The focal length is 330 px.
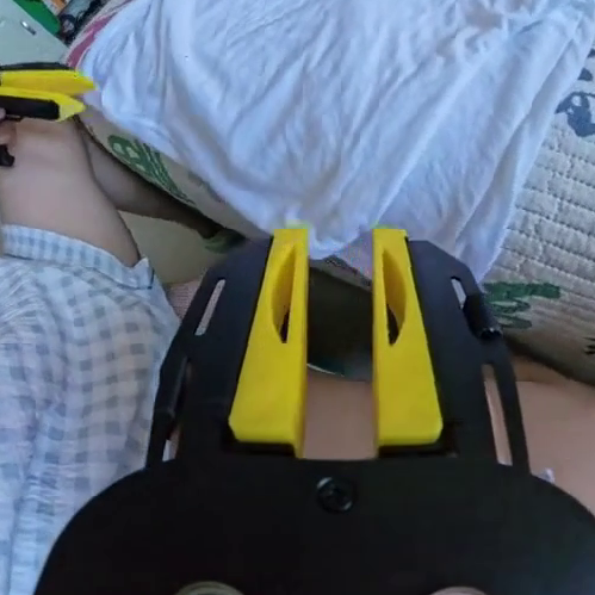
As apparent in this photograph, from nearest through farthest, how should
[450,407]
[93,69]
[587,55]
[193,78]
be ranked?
[450,407]
[587,55]
[193,78]
[93,69]

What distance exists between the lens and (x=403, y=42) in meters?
0.17

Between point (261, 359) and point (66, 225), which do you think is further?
point (66, 225)

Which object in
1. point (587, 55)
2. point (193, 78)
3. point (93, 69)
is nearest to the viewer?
point (587, 55)

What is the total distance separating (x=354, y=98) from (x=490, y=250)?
12.7 centimetres

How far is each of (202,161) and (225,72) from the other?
0.264 feet

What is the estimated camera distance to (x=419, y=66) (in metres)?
0.17

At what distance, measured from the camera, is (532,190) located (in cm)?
14.8

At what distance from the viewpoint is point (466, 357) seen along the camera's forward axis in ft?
0.23

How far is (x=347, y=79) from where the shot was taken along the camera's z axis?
0.603 feet

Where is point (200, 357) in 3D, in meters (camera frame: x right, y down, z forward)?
(-0.023, 0.014, 0.079)

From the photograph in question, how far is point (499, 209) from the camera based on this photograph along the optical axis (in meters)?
0.16

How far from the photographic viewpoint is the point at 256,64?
0.22 metres

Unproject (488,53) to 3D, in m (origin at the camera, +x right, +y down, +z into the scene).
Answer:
(0.120, -0.153, 0.151)

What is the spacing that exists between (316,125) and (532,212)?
146mm

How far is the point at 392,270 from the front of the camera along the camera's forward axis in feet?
0.32

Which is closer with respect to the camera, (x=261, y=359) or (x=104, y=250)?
(x=261, y=359)

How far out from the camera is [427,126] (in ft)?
0.54

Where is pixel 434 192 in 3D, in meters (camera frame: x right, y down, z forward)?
(0.080, -0.060, 0.176)

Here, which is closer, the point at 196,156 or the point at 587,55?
the point at 587,55

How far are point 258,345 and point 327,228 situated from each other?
0.496 ft

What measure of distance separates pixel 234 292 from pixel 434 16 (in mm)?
229

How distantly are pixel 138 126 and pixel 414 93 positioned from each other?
284mm
